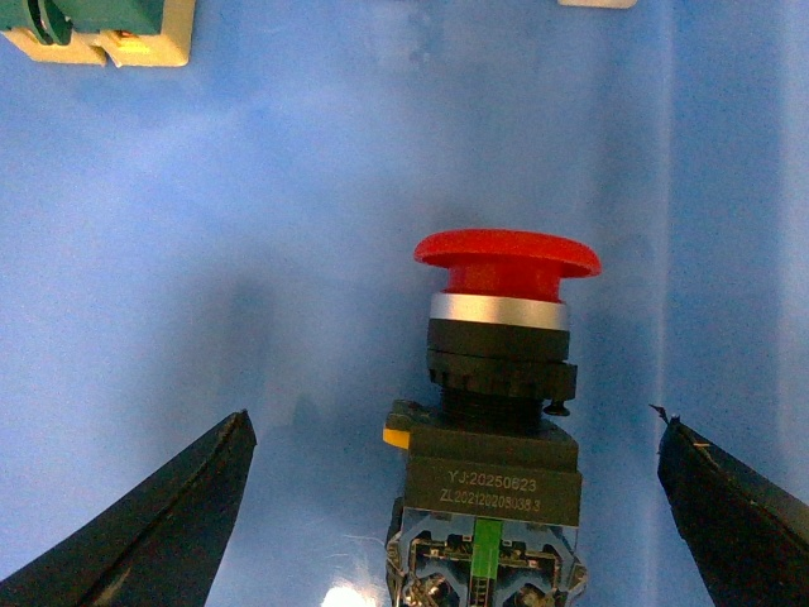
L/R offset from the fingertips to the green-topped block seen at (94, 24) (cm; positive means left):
8.1
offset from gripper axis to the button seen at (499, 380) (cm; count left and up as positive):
[-0.9, 1.2]
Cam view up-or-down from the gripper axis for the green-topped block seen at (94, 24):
up
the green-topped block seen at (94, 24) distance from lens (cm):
11.7
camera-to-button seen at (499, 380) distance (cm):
9.3
